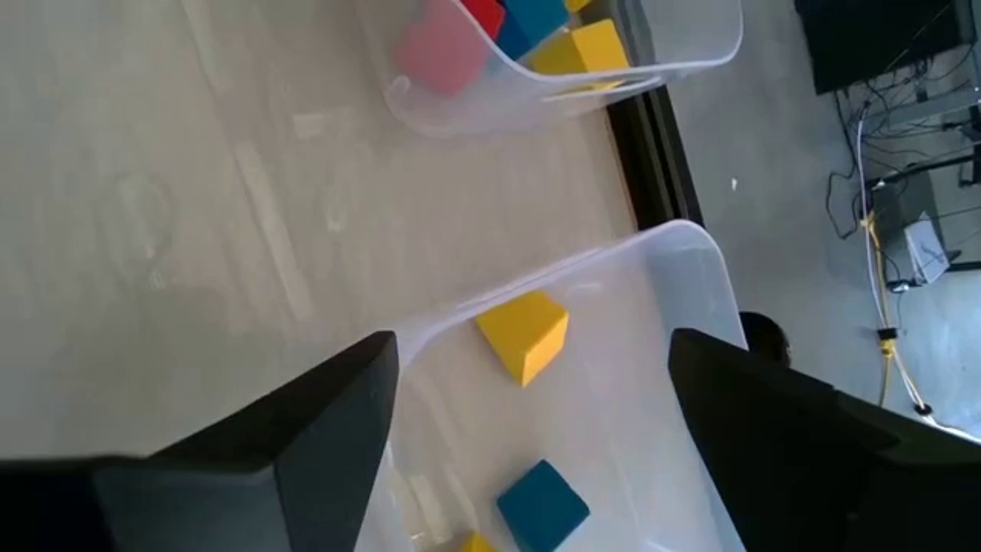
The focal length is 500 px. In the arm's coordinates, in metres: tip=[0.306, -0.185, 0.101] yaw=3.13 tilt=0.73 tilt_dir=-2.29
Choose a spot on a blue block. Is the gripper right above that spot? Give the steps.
Blue block: pixel (518, 40)
Spot straight below the gripper: (378, 360)
Offset right in the picture ≈ 0.042 m
Offset up in the picture ≈ 0.136 m
Picture right, in the arm's axes = (cos(yaw), sin(yaw)) = (cos(3.13), sin(3.13)) = (-1.000, 0.012)
Picture up, in the arm's axes = (-sin(yaw), cos(yaw)) = (-0.012, -1.000)
Move = offset right × picture right + offset up × picture up = 0.042 × (-1.000, 0.012) + 0.136 × (-0.012, -1.000) = (-0.044, -0.135) m
Target = tip + move = (0.306, -0.185) + (-0.044, -0.135) = (0.262, -0.320) m
Distance to move = √((-0.044)² + (-0.135)²) = 0.142 m
Lined up (within 0.02 m)? 0.142 ≥ 0.02, so no
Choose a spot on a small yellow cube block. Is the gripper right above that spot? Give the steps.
Small yellow cube block: pixel (584, 51)
Spot straight below the gripper: (378, 360)
Offset right in the picture ≈ 0.076 m
Offset up in the picture ≈ 0.141 m
Picture right, in the arm's axes = (cos(yaw), sin(yaw)) = (cos(3.13), sin(3.13)) = (-1.000, 0.012)
Picture up, in the arm's axes = (-sin(yaw), cos(yaw)) = (-0.012, -1.000)
Move = offset right × picture right + offset up × picture up = 0.076 × (-1.000, 0.012) + 0.141 × (-0.012, -1.000) = (-0.078, -0.140) m
Target = tip + move = (0.306, -0.185) + (-0.078, -0.140) = (0.228, -0.325) m
Distance to move = √((-0.078)² + (-0.140)²) = 0.160 m
Lined up (within 0.02 m)? 0.160 ≥ 0.02, so no
